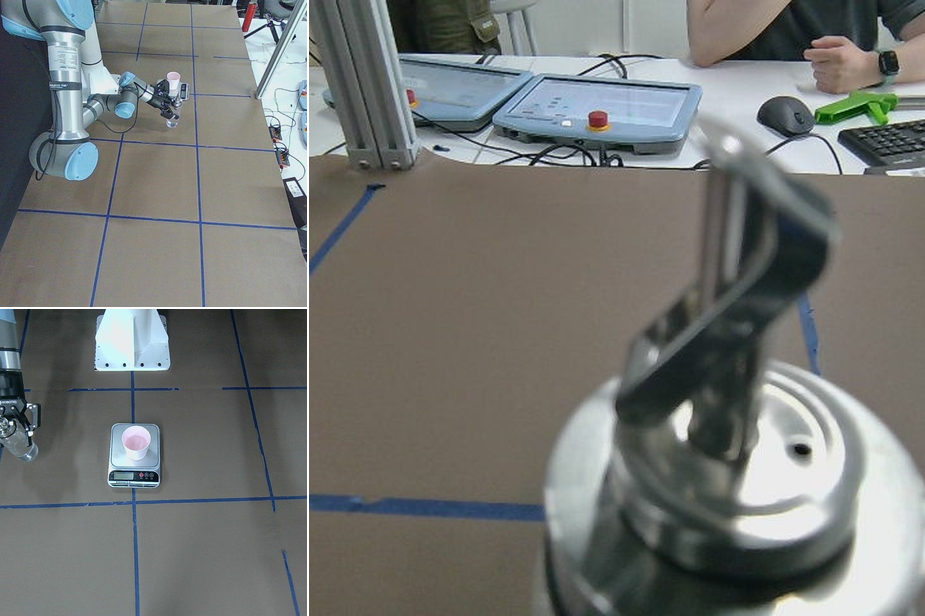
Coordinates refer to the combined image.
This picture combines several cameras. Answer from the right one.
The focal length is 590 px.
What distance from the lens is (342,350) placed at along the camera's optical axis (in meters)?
0.421

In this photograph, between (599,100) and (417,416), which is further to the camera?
(599,100)

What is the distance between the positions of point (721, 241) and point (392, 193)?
0.517 m

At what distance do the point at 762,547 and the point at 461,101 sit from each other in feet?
3.097

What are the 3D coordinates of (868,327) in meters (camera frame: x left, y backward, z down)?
(-0.185, -0.430, 0.015)

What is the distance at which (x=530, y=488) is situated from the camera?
0.333 metres

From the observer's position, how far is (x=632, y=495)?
17.7 centimetres

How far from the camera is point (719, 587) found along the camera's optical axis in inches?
6.58

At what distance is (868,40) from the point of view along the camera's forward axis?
1206mm

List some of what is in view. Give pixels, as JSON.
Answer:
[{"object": "silver cap", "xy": [743, 500]}]

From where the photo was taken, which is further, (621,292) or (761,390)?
(621,292)

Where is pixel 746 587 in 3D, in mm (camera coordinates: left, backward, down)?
(-36, -167, 79)

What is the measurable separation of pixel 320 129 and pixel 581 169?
56.6 centimetres

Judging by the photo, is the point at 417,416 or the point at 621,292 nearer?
the point at 417,416

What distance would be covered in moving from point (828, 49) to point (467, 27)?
92.8 centimetres

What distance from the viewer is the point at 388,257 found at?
50.8 centimetres

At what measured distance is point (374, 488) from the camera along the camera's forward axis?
335mm

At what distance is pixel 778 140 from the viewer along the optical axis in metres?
0.908
